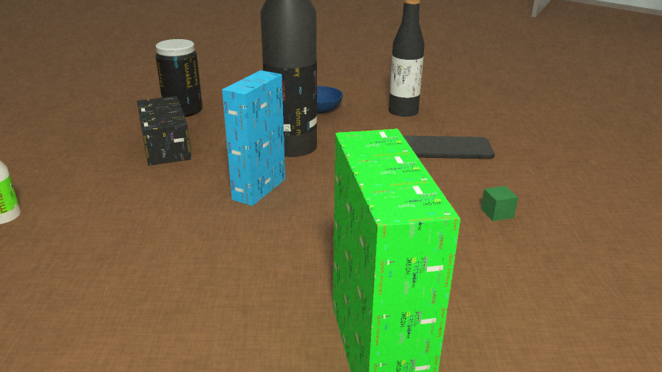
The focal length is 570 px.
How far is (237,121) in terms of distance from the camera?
767mm

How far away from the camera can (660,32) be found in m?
1.718

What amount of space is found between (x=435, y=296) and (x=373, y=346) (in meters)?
0.066

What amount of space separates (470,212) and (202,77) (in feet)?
2.505

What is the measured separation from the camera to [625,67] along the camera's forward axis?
1412 millimetres

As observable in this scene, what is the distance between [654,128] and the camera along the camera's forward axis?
3.566 feet

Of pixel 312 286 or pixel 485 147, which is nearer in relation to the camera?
pixel 312 286

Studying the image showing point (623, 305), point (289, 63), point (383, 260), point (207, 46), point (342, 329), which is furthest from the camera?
point (207, 46)

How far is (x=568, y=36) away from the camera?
65.48 inches

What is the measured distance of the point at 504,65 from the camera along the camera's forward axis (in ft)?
4.653

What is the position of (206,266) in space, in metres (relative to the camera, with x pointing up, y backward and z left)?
(-0.099, -0.702, 0.154)

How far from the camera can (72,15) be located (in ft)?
5.987

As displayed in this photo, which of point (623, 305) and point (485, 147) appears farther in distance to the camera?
point (485, 147)

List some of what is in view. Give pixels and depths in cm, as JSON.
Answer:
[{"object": "box", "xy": [255, 136], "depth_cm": 78.7}, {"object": "jar", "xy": [179, 74], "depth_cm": 106.2}, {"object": "phone", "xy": [450, 147], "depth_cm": 98.5}]

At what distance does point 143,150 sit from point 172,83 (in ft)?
0.523

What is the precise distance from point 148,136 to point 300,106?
248 millimetres

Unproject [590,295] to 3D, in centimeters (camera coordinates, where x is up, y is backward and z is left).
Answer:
(-12.8, -66.1, -30.2)

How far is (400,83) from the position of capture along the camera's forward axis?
3.587 ft
